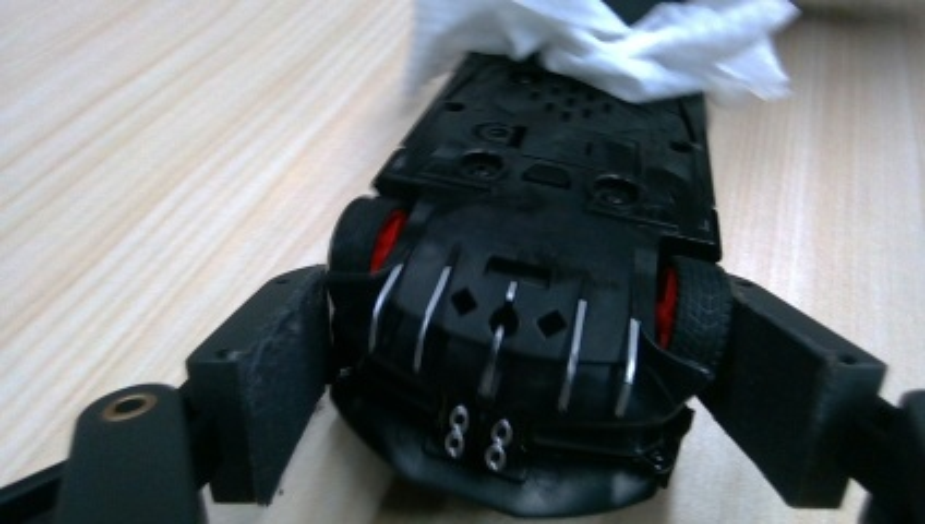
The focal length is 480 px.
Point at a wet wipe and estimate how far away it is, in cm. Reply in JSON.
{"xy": [611, 42], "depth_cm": 11.7}
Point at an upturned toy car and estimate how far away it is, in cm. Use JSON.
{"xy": [522, 328], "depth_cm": 6.8}
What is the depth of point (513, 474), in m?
0.072
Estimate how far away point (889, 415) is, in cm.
6.1
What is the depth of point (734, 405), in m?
0.078
